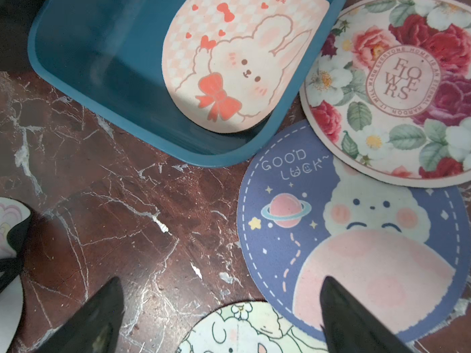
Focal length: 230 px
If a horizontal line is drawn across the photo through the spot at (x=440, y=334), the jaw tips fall above it.
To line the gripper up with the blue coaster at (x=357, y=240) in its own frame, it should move 0.11m right and 0.05m down.
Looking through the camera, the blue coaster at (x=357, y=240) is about 0.19m away.
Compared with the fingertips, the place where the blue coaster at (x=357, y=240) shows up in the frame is higher.
